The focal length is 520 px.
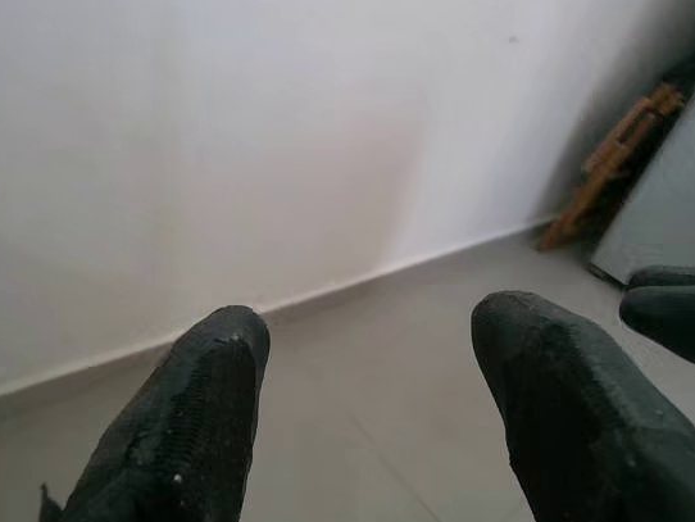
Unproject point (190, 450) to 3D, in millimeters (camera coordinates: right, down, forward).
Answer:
(-19, 23, 61)

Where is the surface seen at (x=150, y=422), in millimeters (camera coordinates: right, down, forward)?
(-24, 20, 63)

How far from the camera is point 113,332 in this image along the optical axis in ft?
2.884

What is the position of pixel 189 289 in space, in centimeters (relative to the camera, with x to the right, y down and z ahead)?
(-28.0, 5.0, 92.0)

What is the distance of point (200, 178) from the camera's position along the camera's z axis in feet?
2.616

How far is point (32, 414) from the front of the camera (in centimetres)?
85.0

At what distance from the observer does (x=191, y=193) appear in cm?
80.2

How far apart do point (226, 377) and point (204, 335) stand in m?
0.011

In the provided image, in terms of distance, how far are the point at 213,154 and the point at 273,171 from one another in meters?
0.117

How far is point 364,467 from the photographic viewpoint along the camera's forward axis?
0.904m

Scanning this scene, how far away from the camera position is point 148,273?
0.845 metres

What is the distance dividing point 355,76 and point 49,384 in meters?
0.721

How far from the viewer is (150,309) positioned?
0.896m

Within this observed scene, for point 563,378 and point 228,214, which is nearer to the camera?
point 563,378

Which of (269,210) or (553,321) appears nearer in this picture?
(553,321)

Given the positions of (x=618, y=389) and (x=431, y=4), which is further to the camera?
(x=431, y=4)

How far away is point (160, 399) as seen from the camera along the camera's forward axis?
6.7 centimetres

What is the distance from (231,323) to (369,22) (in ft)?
2.695

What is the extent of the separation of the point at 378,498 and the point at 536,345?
0.882 meters

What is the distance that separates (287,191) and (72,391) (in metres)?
0.508

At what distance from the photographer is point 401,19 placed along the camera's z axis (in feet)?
2.772
